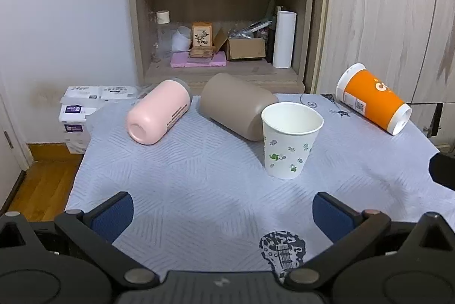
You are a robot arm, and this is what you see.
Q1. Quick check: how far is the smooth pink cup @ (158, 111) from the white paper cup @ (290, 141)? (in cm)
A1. about 18.8 cm

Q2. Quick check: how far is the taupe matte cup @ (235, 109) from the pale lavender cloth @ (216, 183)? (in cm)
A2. about 10.8 cm

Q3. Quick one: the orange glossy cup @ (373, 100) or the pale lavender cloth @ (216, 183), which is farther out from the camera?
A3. the orange glossy cup

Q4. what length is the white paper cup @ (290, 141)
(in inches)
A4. about 3.8 in

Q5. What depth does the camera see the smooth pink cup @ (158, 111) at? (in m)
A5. about 0.389 m

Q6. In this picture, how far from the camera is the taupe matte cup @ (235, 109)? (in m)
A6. about 0.391 m

